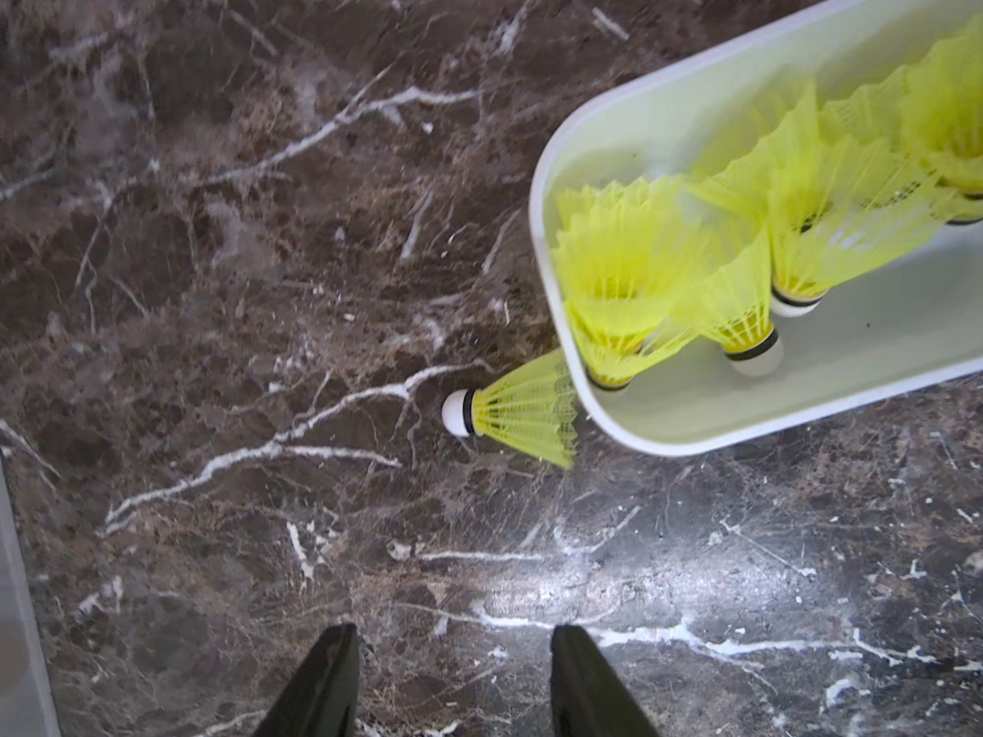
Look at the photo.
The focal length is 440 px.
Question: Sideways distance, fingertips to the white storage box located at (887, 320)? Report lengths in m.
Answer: Right by 0.248 metres.

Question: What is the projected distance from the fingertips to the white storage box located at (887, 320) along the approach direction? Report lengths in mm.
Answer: 180 millimetres.

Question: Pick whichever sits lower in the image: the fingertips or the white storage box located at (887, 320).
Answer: The fingertips.

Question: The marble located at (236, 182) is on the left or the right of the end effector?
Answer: Left.

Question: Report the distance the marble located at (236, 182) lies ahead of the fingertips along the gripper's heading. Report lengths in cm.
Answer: 26.1 centimetres.

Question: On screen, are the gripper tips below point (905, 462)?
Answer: Yes.

